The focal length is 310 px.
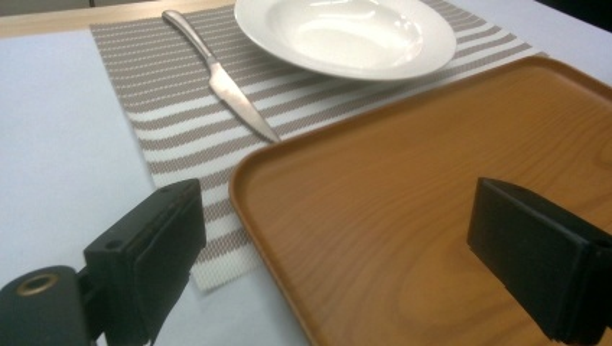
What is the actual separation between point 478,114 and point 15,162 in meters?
0.339

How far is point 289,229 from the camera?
17.7 cm

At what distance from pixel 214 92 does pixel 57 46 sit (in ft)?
0.505

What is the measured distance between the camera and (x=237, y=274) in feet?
0.527

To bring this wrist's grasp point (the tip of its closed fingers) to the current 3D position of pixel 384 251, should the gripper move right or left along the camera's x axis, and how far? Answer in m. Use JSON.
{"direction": "right", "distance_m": 0.034}

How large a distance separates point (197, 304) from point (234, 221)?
1.91 inches

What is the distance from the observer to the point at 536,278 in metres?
0.071

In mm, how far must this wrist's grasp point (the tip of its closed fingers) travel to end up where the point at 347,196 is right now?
86

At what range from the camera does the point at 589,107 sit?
0.302m

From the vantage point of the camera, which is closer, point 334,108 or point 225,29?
point 334,108

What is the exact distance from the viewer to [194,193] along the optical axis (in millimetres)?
86

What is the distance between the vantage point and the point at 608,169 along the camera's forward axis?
24.4cm

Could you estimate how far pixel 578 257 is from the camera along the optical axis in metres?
0.061

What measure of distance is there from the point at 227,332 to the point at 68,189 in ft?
0.409

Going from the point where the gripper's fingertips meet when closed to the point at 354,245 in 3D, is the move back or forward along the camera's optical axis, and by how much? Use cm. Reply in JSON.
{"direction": "forward", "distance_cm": 6.3}

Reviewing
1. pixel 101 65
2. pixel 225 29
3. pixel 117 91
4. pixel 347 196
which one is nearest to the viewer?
pixel 347 196

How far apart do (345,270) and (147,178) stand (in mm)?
130

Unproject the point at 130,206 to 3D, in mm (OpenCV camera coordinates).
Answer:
(-99, 20, 176)

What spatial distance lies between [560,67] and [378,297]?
340 mm

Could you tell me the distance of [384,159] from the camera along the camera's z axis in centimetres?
22.2

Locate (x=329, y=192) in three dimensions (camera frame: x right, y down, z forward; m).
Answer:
(0.016, 0.013, 0.197)

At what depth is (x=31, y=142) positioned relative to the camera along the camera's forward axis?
0.651 feet

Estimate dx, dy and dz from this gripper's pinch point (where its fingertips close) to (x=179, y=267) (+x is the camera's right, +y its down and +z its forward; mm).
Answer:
(-42, 17, -35)

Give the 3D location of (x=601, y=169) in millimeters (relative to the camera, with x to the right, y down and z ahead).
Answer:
(233, -2, 243)

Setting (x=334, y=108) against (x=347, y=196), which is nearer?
(x=347, y=196)

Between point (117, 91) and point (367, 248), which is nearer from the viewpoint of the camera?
point (367, 248)

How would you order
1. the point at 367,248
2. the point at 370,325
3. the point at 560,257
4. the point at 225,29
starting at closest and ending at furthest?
the point at 560,257, the point at 370,325, the point at 367,248, the point at 225,29
